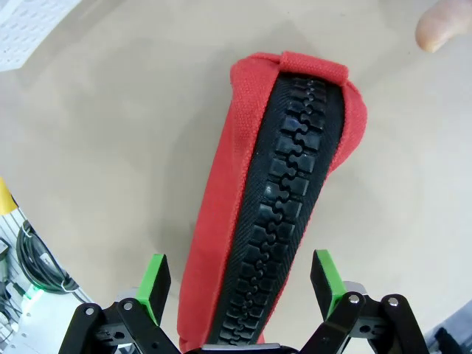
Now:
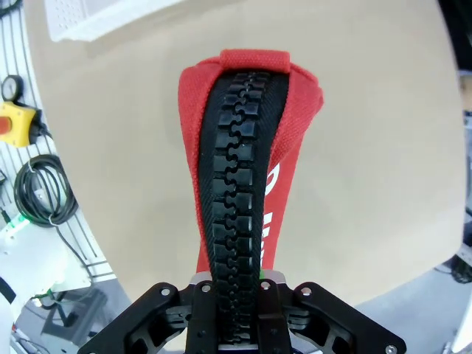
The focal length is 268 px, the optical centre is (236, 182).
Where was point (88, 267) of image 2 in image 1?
hidden
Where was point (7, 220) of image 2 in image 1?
[22, 293]
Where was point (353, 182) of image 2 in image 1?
[442, 171]
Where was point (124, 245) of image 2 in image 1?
hidden
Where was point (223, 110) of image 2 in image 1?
on the gripper
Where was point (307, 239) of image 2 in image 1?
[391, 264]
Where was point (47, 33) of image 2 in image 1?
out of view
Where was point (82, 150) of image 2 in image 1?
[53, 215]
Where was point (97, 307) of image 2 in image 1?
hidden
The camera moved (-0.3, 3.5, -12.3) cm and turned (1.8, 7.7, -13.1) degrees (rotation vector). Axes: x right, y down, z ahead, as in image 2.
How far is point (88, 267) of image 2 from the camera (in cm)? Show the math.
In image 1: hidden, so can't triangulate
Depth by eye ≈ 50.4 cm
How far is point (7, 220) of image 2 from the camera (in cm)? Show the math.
In image 1: (22, 293)
Lens distortion: too large to triangulate
Depth by eye ≈ 41.1 cm
